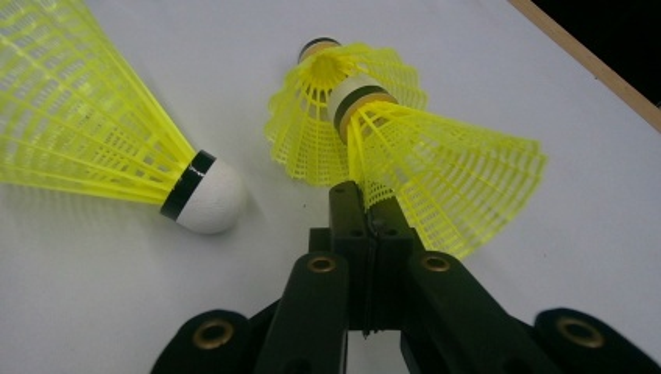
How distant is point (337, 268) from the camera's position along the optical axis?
7.0cm

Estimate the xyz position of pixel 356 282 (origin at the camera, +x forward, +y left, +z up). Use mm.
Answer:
(79, -6, -22)

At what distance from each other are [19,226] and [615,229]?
0.28 m

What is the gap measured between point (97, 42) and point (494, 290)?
17.5 cm

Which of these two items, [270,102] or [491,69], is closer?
[270,102]

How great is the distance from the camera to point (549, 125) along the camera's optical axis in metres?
0.23

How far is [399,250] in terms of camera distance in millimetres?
77

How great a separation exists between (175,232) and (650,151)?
12.56 inches

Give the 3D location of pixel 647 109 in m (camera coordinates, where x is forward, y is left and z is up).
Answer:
(0.323, -0.305, 0.074)

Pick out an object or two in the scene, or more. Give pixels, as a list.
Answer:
- yellow plastic shuttlecock (437, 167)

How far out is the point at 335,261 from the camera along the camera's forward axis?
0.07m

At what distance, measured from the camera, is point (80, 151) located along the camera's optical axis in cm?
9.4

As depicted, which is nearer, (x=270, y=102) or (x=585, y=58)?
(x=270, y=102)

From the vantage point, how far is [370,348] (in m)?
0.12

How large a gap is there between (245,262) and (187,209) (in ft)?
0.10

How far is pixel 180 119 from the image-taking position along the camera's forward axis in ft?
0.50

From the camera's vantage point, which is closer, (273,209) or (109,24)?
(273,209)

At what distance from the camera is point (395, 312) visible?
0.264 feet
